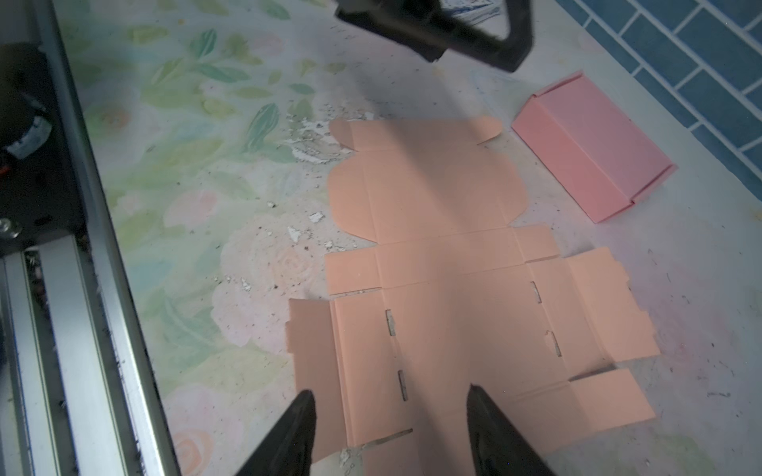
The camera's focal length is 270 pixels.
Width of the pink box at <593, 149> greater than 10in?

no

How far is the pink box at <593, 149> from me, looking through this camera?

11.4in

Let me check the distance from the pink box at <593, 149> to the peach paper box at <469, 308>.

8.5in

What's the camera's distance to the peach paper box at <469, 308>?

9.5in

